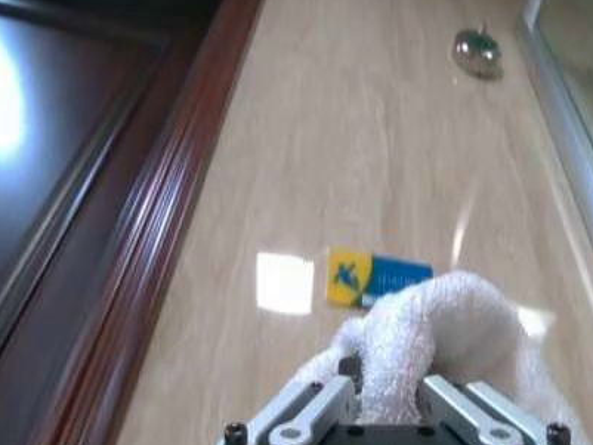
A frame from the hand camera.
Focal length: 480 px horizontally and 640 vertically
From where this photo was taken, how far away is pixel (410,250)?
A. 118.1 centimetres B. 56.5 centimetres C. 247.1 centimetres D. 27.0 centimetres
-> B
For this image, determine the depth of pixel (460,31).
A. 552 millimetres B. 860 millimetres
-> B
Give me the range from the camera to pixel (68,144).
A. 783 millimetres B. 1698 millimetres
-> A
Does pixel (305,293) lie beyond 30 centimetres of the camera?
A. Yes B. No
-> A
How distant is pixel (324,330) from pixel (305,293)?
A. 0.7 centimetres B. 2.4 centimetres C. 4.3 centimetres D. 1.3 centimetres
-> C
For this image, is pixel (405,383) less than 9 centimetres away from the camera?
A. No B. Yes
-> A
